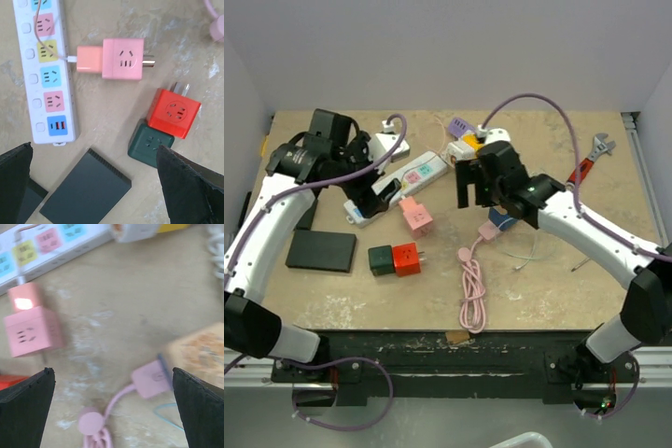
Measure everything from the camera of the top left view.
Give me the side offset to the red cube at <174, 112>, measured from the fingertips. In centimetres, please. right: 10.8 centimetres
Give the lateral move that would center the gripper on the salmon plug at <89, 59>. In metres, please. left: 0.015 metres
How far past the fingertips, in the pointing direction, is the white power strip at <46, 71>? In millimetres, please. 200 millimetres
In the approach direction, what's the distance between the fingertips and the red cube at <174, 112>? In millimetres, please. 117 millimetres
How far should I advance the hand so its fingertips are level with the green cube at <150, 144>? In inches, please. 3.6 inches
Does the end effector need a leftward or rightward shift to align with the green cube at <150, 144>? right
